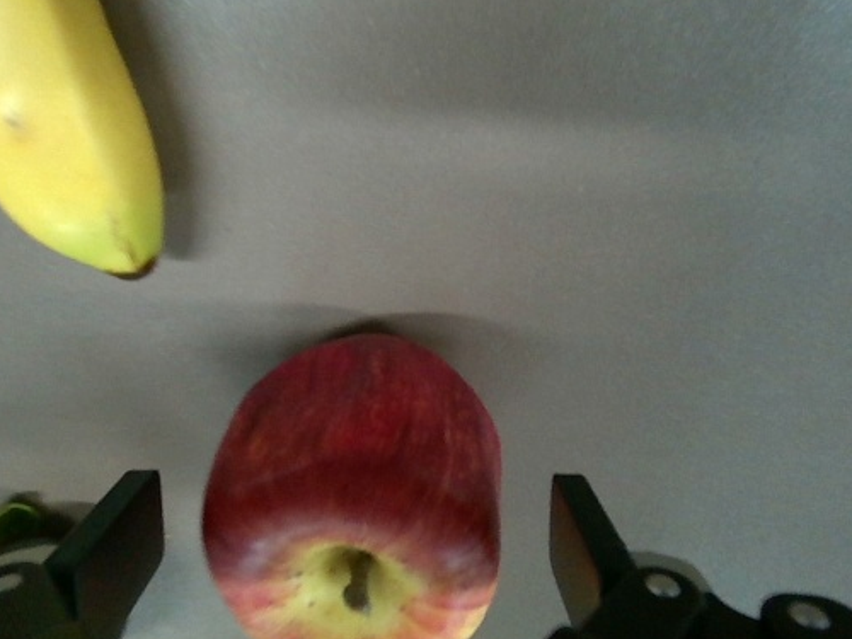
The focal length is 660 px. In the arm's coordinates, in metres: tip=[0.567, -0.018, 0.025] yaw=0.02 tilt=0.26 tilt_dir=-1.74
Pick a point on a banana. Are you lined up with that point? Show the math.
Banana: pixel (7, 46)
Spot straight below the gripper: (355, 509)
Offset right in the picture ≈ -0.062 m
Offset up in the picture ≈ 0.111 m
Picture right, in the arm's axes = (cos(yaw), sin(yaw)) = (cos(0.02), sin(0.02)) = (1.000, 0.020)
Picture up, in the arm's axes = (-sin(yaw), cos(yaw)) = (-0.020, 1.000)
Move = offset right × picture right + offset up × picture up = -0.062 × (1.000, 0.020) + 0.111 × (-0.020, 1.000) = (-0.064, 0.110) m
New position = tip + move = (0.567, -0.018) + (-0.064, 0.110) = (0.503, 0.092) m
Distance to move = √((-0.064)² + 0.110²) = 0.127 m
Lined up (within 0.02 m)? 0.127 ≥ 0.02, so no
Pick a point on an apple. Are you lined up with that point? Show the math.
Apple: pixel (355, 500)
Spot straight below the gripper: (355, 509)
Offset right in the picture ≈ 0.005 m
Offset up in the picture ≈ 0.029 m
Picture right, in the arm's axes = (cos(yaw), sin(yaw)) = (cos(0.02), sin(0.02)) = (1.000, 0.020)
Picture up, in the arm's axes = (-sin(yaw), cos(yaw)) = (-0.020, 1.000)
Move = offset right × picture right + offset up × picture up = 0.005 × (1.000, 0.020) + 0.029 × (-0.020, 1.000) = (0.004, 0.029) m
New position = tip + move = (0.567, -0.018) + (0.004, 0.029) = (0.571, 0.011) m
Distance to move = √(0.004² + 0.029²) = 0.029 m
Lined up (within 0.02 m)? 0.029 ≥ 0.02, so no
